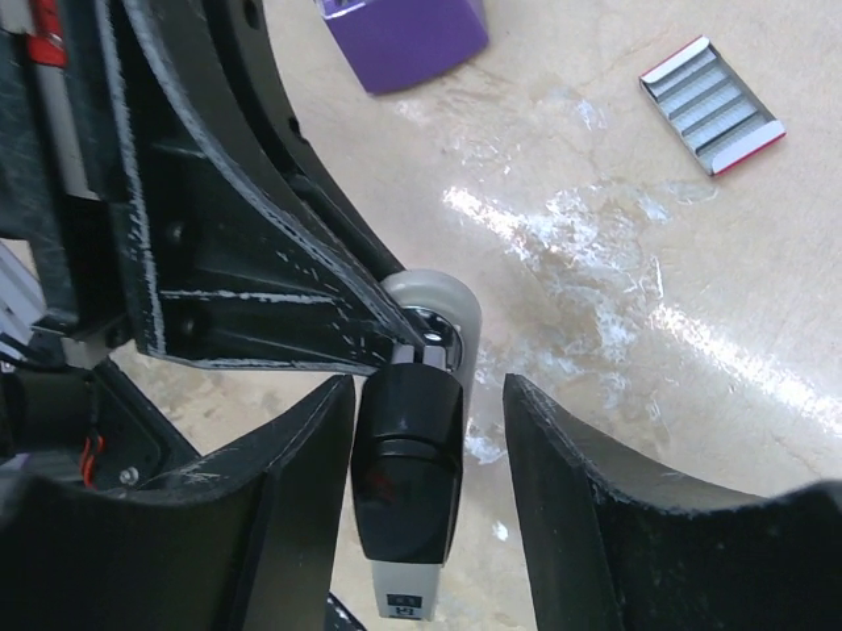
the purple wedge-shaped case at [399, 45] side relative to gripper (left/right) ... left
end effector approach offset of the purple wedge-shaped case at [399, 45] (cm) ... 26
